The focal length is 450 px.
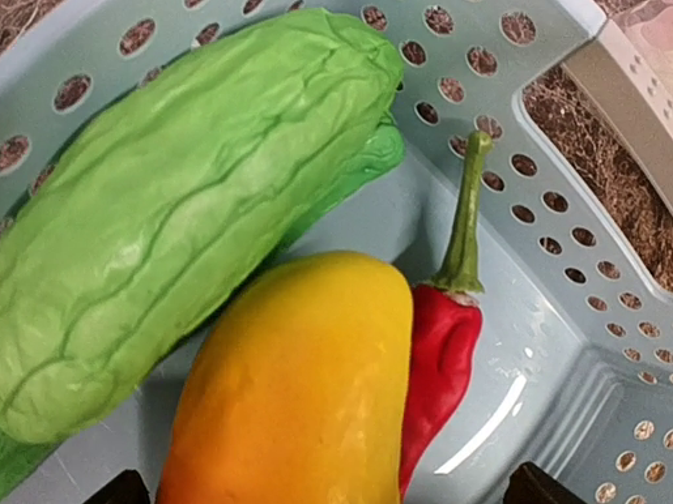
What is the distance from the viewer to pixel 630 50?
0.251ft

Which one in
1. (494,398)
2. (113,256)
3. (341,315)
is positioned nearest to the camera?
(113,256)

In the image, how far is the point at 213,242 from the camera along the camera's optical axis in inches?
2.88

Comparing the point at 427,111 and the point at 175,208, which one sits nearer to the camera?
the point at 175,208

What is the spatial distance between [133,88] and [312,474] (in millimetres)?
80

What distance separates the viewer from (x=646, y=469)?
125mm

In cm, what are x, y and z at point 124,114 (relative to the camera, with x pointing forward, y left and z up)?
(6.8, 3.6, 2.4)

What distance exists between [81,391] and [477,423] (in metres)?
0.129

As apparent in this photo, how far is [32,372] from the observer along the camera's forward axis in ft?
0.194

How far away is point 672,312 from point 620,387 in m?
0.065

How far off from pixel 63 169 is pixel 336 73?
0.052 meters

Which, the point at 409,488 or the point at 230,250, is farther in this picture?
the point at 409,488

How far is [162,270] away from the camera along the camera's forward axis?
2.69 inches

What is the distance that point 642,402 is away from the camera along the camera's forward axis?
14.7 cm

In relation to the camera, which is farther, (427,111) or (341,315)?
(427,111)

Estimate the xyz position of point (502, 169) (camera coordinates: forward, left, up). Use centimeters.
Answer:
(12.6, -4.9, 2.5)

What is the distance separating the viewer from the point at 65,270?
0.200ft

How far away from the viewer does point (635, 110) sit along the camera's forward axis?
79mm

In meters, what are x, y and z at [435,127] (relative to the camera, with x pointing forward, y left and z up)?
(0.132, -0.031, 0.038)

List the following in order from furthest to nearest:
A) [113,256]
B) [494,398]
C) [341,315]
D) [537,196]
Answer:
[494,398]
[537,196]
[341,315]
[113,256]

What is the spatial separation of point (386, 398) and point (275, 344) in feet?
0.081

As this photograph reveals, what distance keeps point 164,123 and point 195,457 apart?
6.2 cm

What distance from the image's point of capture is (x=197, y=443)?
79 millimetres
